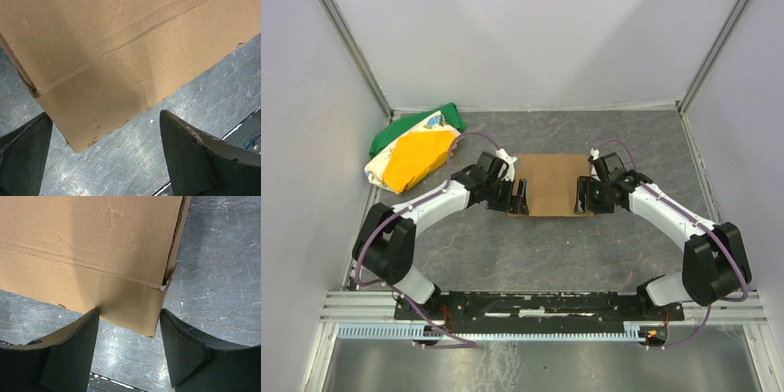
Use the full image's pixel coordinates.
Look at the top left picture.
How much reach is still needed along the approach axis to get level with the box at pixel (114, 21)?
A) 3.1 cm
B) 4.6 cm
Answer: A)
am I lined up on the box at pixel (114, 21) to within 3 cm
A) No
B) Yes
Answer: A)
